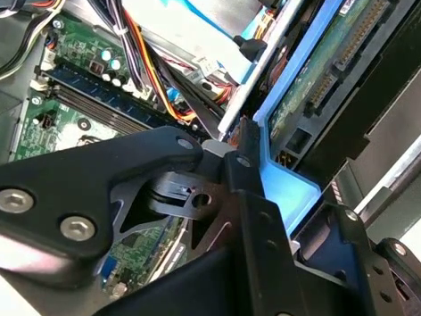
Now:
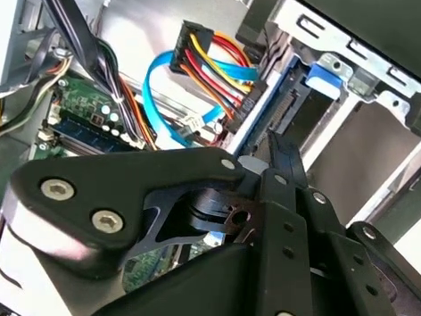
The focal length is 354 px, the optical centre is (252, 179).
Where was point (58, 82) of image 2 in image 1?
[53, 23]
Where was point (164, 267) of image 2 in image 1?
[169, 241]
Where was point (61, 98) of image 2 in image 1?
[56, 42]
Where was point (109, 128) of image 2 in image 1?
[110, 78]
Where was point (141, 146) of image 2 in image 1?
[146, 96]
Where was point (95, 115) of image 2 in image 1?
[95, 62]
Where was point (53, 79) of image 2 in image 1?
[46, 17]
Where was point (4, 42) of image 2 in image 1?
out of view
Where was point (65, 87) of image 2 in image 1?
[61, 29]
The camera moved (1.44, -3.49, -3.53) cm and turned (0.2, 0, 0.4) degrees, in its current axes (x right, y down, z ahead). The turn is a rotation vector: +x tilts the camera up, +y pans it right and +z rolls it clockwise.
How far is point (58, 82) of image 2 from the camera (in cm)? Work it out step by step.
In image 1: (53, 23)
Lens distortion: small
Without the rotation = (53, 23) rotated by (-0.2, 0, -0.4) degrees = (52, 26)
Parallax in y = 26 − 82 = -56 px
Pixels from centre = 26 − 179 = -153 px
Depth = (focal length × move down − pixels from centre × move ahead) / parallax = (354 × (-3.49) − (-153) × (-3.53)) / (-56) = (-1235.46 − 540.09) / (-56) = -1775.55 / (-56) = 31.7 cm
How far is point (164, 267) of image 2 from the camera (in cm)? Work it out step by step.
In image 1: (169, 241)
Lens distortion: small
Without the rotation = (169, 241) rotated by (-0.2, 0, -0.4) degrees = (169, 243)
Parallax in y = 243 − 267 = -24 px
Pixels from centre = 243 − 179 = 64 px
Depth = (focal length × move down − pixels from centre × move ahead) / parallax = (354 × (-3.49) − 64 × (-3.53)) / (-24) = (-1235.46 − (-225.92)) / (-24) = -1009.54 / (-24) = 42.1 cm
